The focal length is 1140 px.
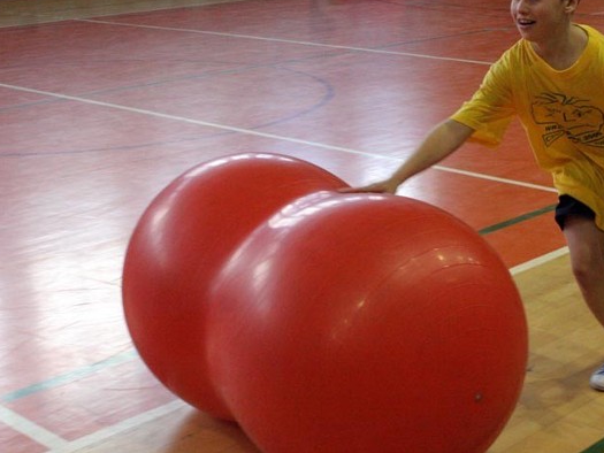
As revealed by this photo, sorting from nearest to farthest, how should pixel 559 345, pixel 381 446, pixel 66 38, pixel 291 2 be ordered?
pixel 381 446
pixel 559 345
pixel 66 38
pixel 291 2

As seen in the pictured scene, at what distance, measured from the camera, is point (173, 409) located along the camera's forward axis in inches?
163

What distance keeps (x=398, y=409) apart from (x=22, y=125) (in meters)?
6.60

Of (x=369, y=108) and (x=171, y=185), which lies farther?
(x=369, y=108)

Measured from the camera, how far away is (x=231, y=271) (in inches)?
136

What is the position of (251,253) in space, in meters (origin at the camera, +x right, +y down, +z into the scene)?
(-0.15, 0.08, 3.42)

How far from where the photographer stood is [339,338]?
10.2 ft

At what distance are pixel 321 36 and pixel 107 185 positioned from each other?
6697mm

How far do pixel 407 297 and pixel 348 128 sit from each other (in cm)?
559

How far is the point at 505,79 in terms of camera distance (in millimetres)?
4065

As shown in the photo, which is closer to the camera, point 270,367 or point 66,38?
point 270,367

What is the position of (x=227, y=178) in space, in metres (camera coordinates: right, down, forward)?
(-0.25, -0.16, 3.82)

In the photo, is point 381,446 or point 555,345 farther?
point 555,345

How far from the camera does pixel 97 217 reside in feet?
21.3

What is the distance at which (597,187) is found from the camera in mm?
4060

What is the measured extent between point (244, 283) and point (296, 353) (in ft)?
1.02

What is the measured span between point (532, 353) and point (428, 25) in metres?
10.1

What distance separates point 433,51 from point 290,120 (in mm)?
3674

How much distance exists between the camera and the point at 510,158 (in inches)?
301

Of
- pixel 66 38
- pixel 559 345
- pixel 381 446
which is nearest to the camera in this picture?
pixel 381 446

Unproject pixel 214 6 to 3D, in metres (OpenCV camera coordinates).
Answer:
(-1.26, -3.18, 16.47)

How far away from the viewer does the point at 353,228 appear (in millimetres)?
3285

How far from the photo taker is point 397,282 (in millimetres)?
3164
